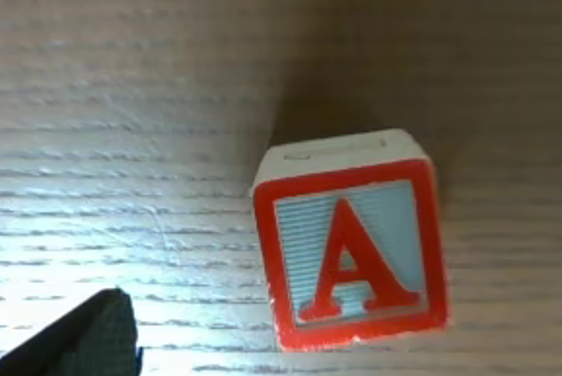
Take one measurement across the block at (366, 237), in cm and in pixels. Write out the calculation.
Actual span: about 2.9 cm
Opposite edges: (263, 252), (439, 227)
Apparent span = sqrt((439 - 263)^2 + (252 - 227)^2) = 178 px
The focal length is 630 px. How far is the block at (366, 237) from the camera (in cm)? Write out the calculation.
Depth = focal length * actual span / apparent span = 630 * 2.9 / 178 = 10.3 cm
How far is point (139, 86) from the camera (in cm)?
12.8
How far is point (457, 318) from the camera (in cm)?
13.6
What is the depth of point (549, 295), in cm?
13.7
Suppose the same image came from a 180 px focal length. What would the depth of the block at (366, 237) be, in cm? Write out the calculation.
Depth = focal length * actual span / apparent span = 180 * 2.9 / 178 = 2.9 cm
